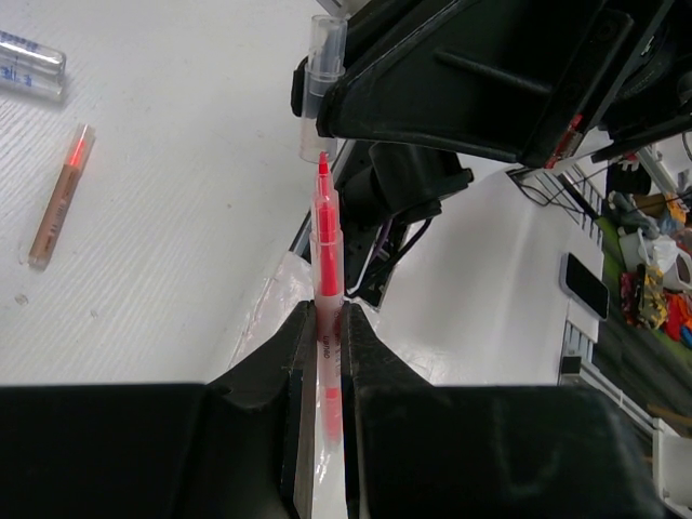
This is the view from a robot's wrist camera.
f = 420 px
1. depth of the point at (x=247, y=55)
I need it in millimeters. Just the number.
450
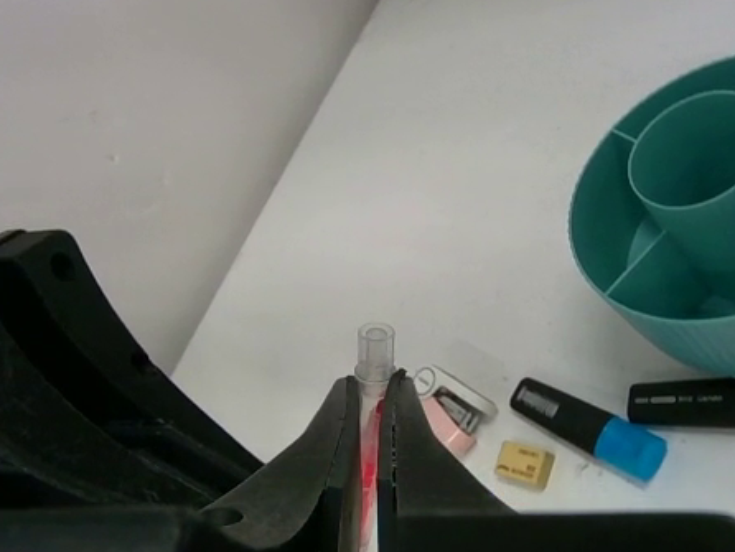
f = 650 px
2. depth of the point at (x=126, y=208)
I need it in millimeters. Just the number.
764
